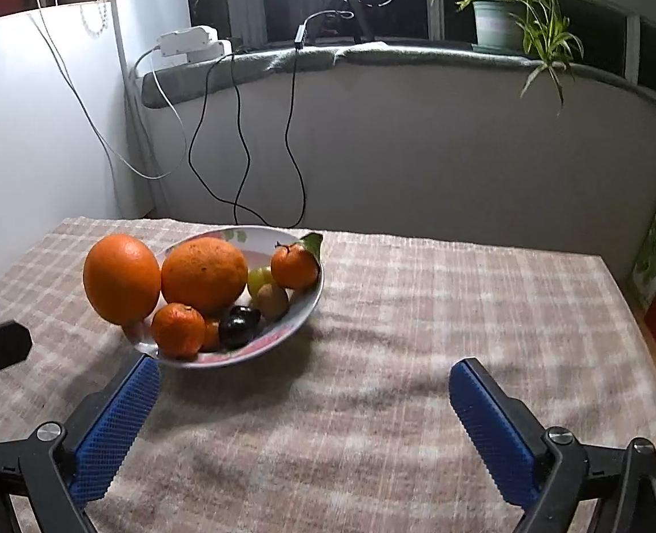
* **larger camera distance point (149, 281) or point (420, 83):** point (420, 83)
* **distance camera to point (186, 34):** 0.543m
* **nearer item, point (72, 248) vs point (544, 113):** point (72, 248)
* **point (72, 248) to point (562, 440) straight line:** 0.547m
* **point (562, 440) camera range:** 0.063m
